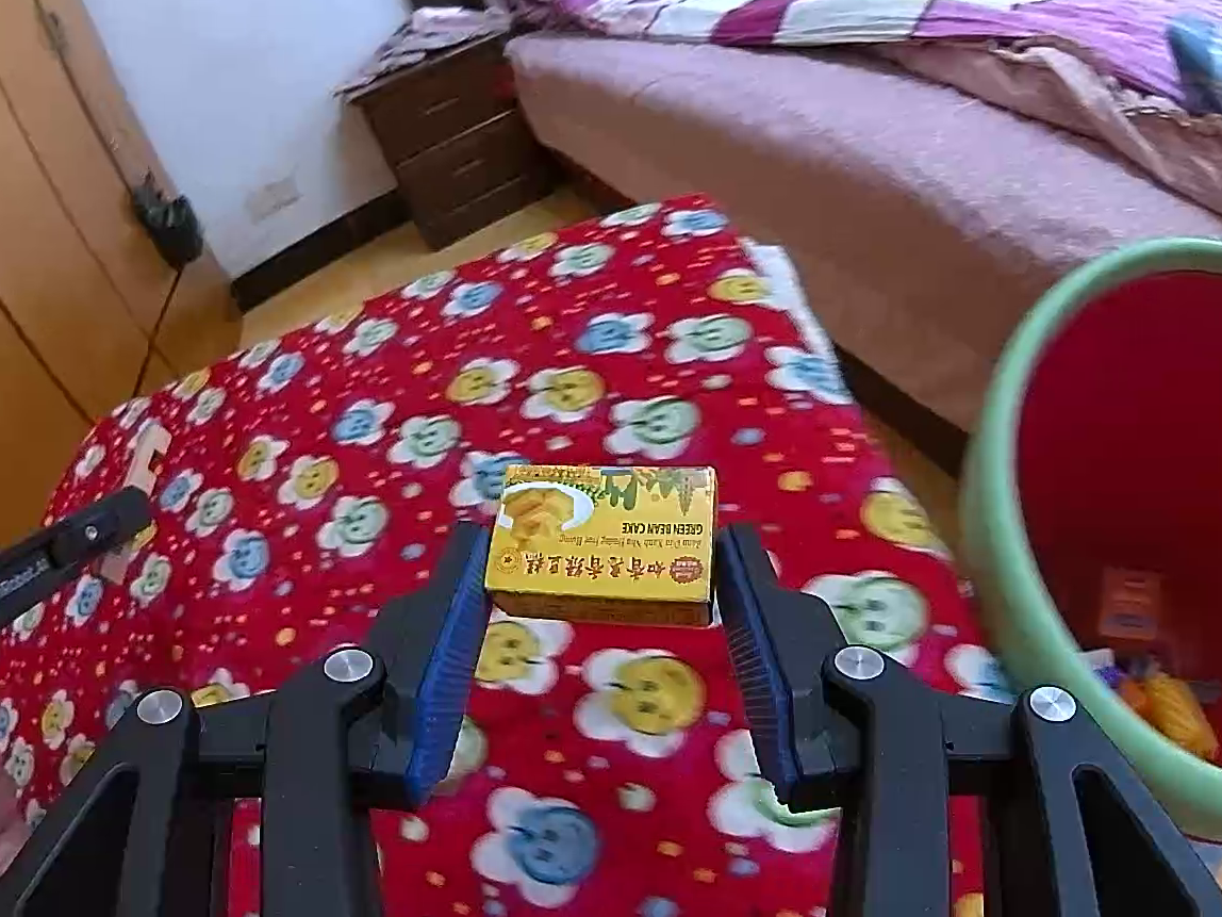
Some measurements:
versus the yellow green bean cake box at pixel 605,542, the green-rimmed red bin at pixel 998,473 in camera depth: farther
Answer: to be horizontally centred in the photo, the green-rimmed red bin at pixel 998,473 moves left.
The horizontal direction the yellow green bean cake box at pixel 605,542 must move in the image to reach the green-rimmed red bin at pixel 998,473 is right.
